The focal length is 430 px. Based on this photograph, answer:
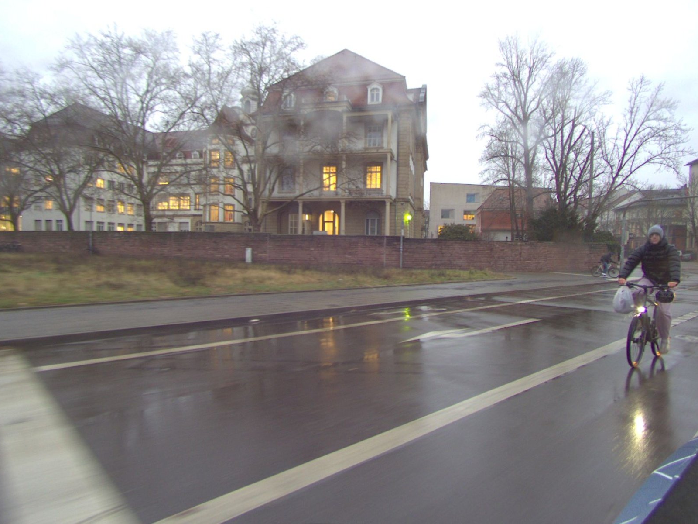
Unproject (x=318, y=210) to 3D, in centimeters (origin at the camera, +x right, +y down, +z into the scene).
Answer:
(-334, -532, 4632)

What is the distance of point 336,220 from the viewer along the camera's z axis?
46.4 metres

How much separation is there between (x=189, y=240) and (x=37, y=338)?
3034cm

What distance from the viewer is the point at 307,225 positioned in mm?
44688

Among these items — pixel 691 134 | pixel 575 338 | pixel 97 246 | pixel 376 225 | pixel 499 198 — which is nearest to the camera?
pixel 575 338

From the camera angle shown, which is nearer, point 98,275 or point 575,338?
point 575,338

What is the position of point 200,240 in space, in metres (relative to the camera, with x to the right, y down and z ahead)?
(-12.41, -1.74, 35.51)

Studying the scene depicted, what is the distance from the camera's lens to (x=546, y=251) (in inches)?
1366

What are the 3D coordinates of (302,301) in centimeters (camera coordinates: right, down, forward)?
(-126, 105, 1178)

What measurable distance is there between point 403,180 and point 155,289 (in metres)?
35.4

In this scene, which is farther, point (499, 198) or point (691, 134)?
point (499, 198)

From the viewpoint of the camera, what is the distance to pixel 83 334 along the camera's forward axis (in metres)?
7.26

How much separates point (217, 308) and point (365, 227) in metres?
36.1

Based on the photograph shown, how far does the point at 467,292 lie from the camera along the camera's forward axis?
16.0m

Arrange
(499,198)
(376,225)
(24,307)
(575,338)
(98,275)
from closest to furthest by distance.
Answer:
(575,338)
(24,307)
(98,275)
(376,225)
(499,198)

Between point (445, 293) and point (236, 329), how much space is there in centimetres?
900

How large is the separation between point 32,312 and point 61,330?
1.96 meters

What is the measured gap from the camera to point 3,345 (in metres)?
6.44

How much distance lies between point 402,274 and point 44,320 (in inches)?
596

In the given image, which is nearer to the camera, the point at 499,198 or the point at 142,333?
the point at 142,333

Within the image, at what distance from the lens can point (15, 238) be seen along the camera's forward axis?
148ft

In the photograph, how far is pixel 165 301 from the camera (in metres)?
10.7

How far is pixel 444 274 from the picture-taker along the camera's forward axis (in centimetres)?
2267
